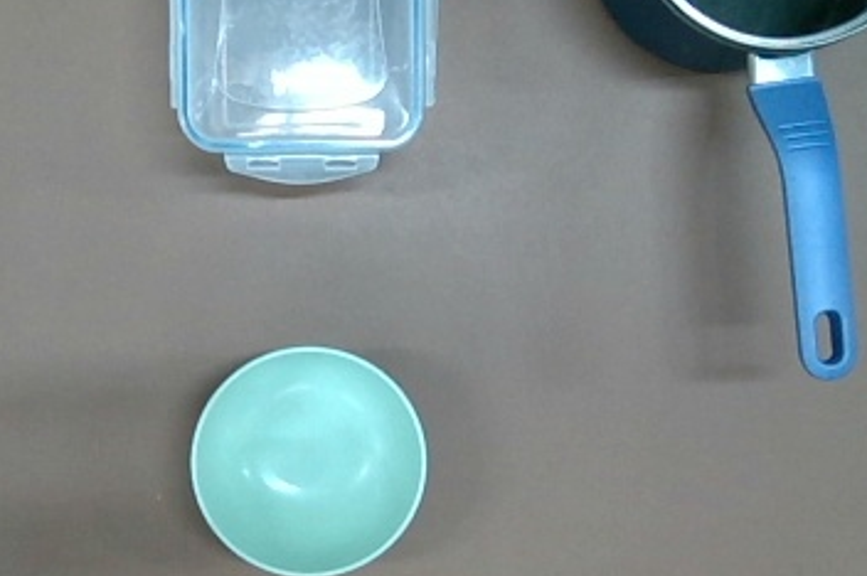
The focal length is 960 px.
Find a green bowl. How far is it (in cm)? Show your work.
Position in the image: (306, 464)
Opposite edges: (190, 464), (427, 464)
Size in the image = 427 - 190 = 237 px
Actual size ~ 14.1 cm
Depth = focal length * actual size / size in the image = 960 * 14.1 / 237 = 57.1 cm
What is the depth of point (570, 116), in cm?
58.5
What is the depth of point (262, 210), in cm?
58.9
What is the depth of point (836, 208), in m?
0.52
